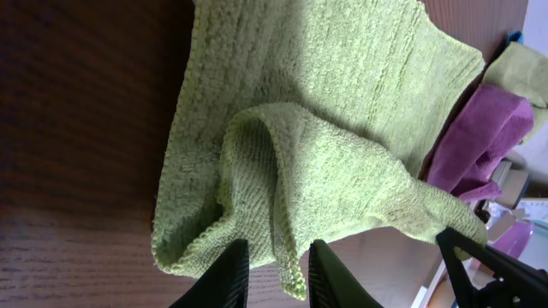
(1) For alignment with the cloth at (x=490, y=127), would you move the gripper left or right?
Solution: Right
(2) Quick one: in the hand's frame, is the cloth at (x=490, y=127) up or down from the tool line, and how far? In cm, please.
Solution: 4.7 centimetres down
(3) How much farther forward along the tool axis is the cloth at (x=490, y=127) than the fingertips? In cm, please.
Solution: 24.7 centimetres
